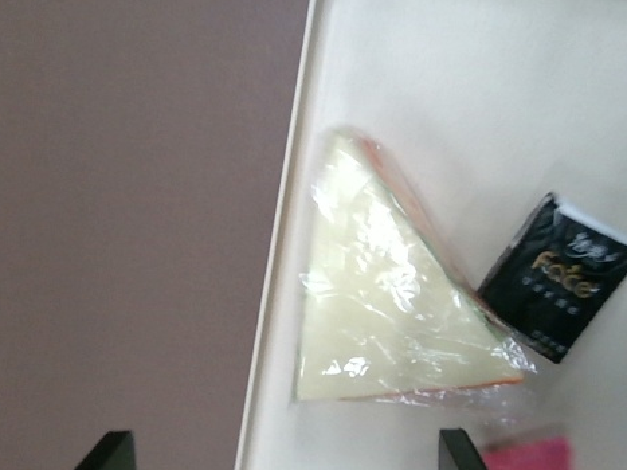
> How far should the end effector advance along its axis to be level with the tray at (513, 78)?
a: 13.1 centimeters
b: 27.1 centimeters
a
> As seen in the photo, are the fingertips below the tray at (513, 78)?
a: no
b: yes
b
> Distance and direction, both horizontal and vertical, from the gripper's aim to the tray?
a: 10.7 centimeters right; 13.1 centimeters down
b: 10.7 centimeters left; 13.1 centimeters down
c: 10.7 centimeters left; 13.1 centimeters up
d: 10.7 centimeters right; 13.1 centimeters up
d
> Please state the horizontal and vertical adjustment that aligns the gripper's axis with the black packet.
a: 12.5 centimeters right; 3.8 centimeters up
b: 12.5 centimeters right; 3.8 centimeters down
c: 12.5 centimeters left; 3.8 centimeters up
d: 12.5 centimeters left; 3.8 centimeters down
a
